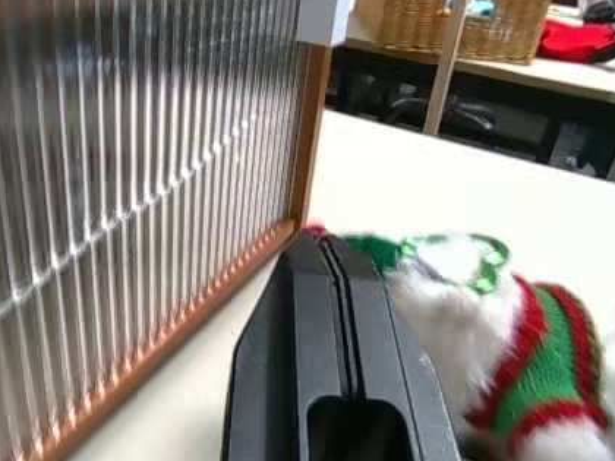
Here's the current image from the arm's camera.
20 centimetres — is the point at (300, 278) closer than that to the camera?
Yes
10 centimetres — is the point at (483, 387) closer than that to the camera?
No
10 centimetres — is the point at (508, 305) closer than that to the camera?
No
30 centimetres — is the point at (258, 88) closer than that to the camera?
Yes
